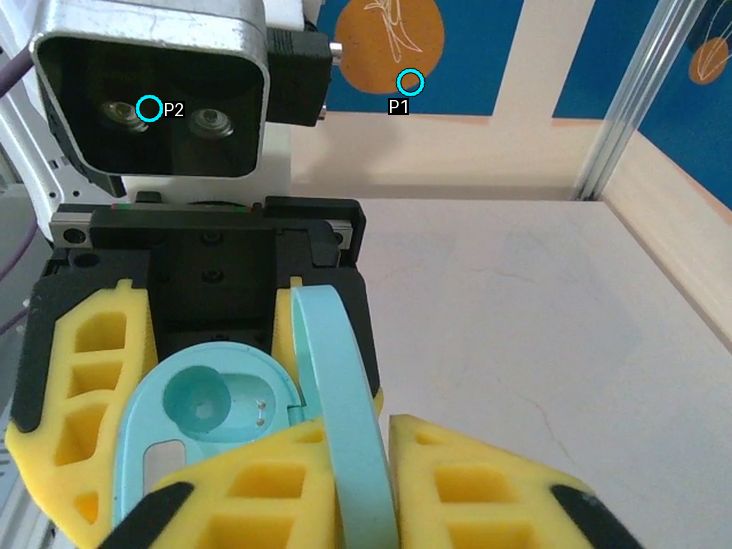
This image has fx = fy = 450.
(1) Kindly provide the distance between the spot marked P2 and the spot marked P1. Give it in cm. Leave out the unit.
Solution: 66.9
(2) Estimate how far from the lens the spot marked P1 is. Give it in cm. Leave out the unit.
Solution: 69.7
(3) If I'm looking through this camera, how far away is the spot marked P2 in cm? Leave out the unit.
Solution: 9.2
